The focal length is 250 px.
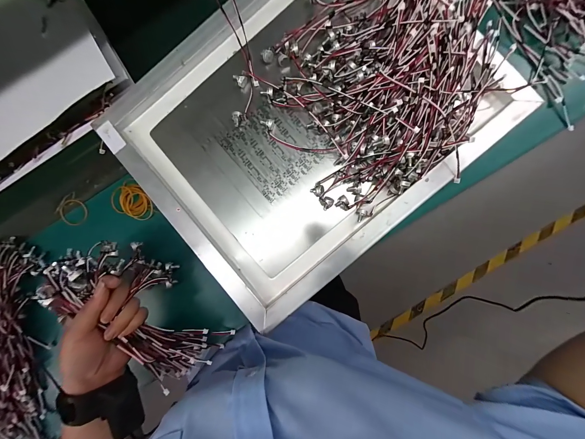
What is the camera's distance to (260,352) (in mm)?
321

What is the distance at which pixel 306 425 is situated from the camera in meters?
0.21

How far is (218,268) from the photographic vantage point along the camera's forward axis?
1.216 ft

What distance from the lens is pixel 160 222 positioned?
1.285 ft

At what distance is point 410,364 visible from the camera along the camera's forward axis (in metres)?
1.03

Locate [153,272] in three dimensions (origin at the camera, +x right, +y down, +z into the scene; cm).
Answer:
(-18.7, 7.1, 33.9)

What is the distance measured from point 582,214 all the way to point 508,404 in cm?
122.3

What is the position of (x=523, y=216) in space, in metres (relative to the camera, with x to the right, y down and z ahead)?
(0.955, -0.014, 1.040)

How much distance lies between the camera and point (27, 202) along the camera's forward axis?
424 mm

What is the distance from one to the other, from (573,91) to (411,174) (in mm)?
277

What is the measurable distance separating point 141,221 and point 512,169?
131.9 cm

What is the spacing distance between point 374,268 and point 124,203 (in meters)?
1.11

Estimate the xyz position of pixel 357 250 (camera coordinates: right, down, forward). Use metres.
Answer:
(0.094, 0.045, 0.366)

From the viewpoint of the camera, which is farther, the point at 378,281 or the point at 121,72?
the point at 378,281

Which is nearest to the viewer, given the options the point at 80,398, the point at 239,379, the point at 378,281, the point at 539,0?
the point at 239,379

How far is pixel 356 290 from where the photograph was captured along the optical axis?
4.072 feet

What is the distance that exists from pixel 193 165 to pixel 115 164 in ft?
0.40

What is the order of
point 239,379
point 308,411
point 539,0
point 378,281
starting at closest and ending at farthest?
point 308,411 → point 239,379 → point 539,0 → point 378,281

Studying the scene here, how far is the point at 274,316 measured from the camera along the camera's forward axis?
0.37 meters

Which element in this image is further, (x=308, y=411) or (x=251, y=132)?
(x=251, y=132)

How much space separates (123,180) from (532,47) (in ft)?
2.14

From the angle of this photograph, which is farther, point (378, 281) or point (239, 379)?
point (378, 281)

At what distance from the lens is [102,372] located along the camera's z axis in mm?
290
